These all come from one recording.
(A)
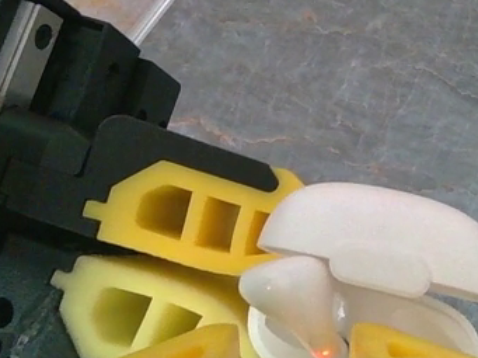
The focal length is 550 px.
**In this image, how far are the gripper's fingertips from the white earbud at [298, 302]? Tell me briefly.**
approx 0.008 metres

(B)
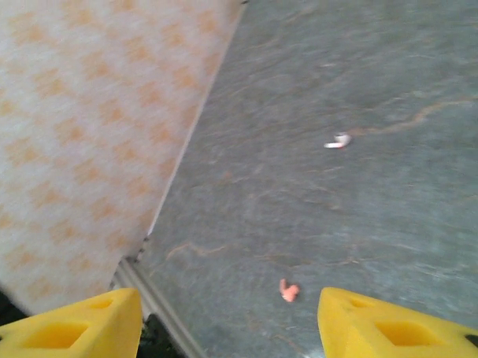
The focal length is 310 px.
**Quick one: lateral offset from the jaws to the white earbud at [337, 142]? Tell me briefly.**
Approximately 0.146 metres right.

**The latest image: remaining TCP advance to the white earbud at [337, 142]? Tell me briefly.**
Approx. 0.330 metres.

